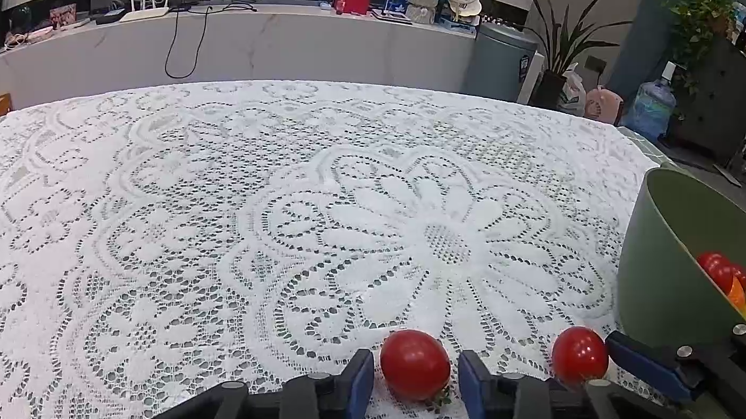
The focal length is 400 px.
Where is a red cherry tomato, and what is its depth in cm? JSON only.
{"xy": [414, 360], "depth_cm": 14.4}
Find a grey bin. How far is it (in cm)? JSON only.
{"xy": [502, 52], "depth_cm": 136.9}
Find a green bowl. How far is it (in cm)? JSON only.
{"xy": [668, 301], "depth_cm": 16.5}
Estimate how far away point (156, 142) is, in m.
0.257
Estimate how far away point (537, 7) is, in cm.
164.0
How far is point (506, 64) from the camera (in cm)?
140.2
